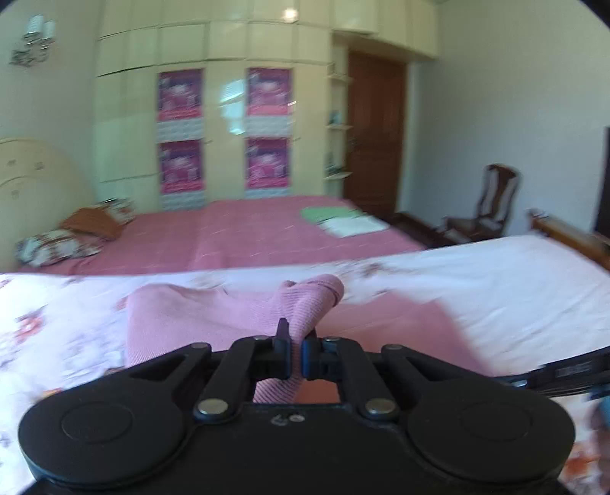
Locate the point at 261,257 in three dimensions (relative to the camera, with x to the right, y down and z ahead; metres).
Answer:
(-0.137, -0.006, 1.076)

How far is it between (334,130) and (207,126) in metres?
1.312

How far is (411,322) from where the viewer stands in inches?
12.94

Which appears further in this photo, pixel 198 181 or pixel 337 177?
pixel 337 177

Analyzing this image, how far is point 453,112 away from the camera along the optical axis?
2257 millimetres

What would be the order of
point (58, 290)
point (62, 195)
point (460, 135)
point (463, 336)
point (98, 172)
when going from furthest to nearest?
1. point (460, 135)
2. point (98, 172)
3. point (62, 195)
4. point (58, 290)
5. point (463, 336)

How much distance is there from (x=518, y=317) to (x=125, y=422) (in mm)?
478

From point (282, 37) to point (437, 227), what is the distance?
8.096ft

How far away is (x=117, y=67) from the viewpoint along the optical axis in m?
1.576

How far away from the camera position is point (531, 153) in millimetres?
1526

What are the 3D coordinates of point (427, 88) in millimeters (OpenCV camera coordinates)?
(1443, -1909, 2513)

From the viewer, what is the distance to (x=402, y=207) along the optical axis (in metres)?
3.396

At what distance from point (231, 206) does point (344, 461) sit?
1799 mm

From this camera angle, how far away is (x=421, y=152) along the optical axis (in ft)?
9.494

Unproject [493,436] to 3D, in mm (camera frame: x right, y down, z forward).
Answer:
(43, 39, 42)

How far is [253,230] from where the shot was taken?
1339 millimetres

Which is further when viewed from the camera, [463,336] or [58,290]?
[58,290]

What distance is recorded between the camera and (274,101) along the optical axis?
2120 millimetres

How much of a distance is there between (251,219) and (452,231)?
1.829 meters

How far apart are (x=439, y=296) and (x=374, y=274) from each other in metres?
0.112

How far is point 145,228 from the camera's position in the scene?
4.985 feet

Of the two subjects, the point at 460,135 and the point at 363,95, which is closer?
the point at 460,135

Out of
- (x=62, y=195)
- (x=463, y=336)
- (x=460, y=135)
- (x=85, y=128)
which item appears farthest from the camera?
(x=460, y=135)
